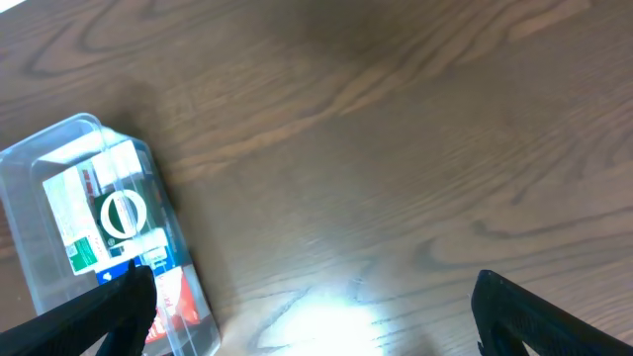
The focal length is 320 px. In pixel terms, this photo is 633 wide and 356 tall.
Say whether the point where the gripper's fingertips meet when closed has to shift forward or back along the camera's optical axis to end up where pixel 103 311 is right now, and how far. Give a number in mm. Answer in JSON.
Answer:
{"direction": "back", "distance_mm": 22}

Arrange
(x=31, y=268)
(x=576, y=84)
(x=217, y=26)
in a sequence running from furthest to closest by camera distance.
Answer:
(x=217, y=26)
(x=576, y=84)
(x=31, y=268)

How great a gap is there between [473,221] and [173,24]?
0.470 m

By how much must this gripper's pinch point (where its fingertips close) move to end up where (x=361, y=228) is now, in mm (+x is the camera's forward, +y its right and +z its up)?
(298, 59, -29)

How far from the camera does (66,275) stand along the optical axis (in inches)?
14.70

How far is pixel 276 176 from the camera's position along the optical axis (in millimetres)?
411

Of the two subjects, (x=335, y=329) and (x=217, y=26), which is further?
(x=217, y=26)

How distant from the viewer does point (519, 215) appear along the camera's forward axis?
1.211 ft

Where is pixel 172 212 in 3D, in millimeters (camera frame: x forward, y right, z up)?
(422, -186, -47)

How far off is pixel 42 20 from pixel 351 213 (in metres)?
0.534

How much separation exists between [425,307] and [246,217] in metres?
0.243

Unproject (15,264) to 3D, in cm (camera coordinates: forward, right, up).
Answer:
(45.2, -42.4, -12.5)

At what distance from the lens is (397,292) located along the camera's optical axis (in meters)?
0.382

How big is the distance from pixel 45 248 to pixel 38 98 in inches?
9.50

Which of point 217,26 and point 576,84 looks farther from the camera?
point 217,26

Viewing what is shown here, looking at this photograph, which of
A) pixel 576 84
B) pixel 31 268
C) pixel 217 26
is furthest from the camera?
pixel 217 26

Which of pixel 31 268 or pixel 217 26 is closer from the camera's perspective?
pixel 31 268

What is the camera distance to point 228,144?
1.385 feet

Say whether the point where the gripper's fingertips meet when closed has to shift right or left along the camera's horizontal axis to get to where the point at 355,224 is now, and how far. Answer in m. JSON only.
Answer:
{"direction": "right", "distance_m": 0.052}

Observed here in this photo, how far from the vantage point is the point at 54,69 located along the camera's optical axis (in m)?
0.464

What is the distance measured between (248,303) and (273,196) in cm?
13.9

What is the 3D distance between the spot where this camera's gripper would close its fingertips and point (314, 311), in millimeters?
326

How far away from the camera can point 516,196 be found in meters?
0.371

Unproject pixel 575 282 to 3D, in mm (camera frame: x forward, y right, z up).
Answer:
(357, 294, -119)

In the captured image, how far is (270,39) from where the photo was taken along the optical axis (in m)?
0.424

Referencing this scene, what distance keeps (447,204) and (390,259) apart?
9.5 cm

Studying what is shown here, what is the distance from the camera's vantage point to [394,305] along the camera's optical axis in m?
0.381
